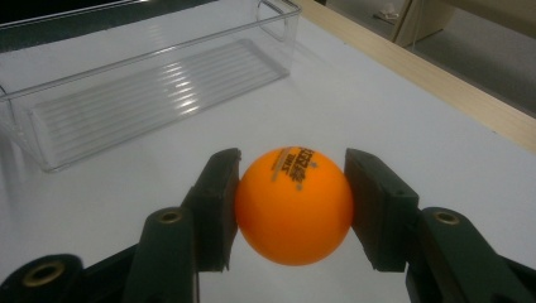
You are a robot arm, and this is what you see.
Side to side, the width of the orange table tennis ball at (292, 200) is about 3.4 cm.
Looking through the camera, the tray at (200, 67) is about 30.8 cm away.
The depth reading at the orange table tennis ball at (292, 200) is 6.9 cm.
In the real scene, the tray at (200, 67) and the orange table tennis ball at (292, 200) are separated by 27.5 cm, point to point.
